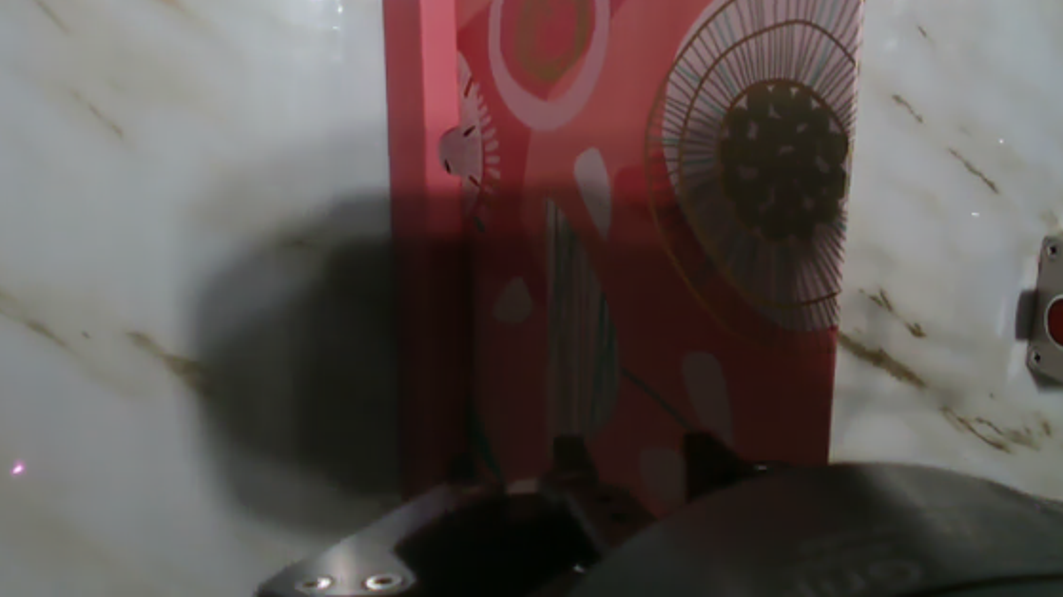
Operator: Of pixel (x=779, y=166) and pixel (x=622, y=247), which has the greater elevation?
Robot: pixel (x=779, y=166)
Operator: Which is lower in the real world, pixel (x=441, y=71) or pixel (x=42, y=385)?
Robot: pixel (x=42, y=385)
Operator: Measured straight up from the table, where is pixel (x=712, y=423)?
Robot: 164 millimetres
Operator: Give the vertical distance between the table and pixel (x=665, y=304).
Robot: 144 millimetres
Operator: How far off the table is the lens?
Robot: 404 millimetres
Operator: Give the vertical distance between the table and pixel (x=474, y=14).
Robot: 40 millimetres
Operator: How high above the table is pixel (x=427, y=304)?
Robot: 22 millimetres
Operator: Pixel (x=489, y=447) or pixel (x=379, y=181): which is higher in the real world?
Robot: pixel (x=489, y=447)
